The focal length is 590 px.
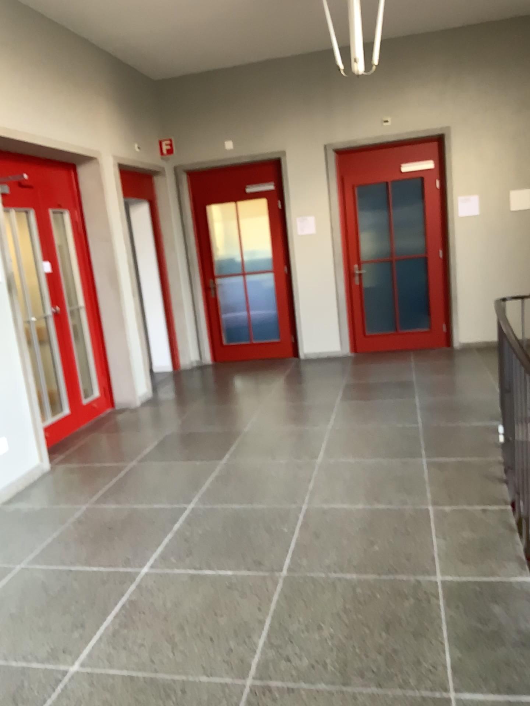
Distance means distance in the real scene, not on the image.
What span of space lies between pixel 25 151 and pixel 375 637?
420cm

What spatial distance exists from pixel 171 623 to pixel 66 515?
1381mm

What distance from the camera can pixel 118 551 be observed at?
3086 millimetres

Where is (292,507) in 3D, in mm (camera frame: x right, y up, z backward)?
(151, -892, -3375)

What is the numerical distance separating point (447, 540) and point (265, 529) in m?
0.93

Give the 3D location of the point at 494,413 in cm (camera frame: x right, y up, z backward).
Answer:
(176, -48, -457)

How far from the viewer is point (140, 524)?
11.0 ft

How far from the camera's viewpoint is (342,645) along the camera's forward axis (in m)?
2.22

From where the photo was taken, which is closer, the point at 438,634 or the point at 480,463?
the point at 438,634

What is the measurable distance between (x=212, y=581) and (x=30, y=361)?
249 centimetres

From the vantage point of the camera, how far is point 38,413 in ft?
14.3

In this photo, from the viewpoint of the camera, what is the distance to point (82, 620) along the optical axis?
254 centimetres

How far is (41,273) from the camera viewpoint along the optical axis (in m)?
4.91

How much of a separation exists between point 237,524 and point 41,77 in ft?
12.0

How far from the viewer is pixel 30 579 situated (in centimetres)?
291

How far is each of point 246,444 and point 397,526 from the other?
1.64m

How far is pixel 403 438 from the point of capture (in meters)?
4.27

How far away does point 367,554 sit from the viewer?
2.82 metres

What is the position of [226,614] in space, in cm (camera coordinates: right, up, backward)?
(-17, -110, -247)
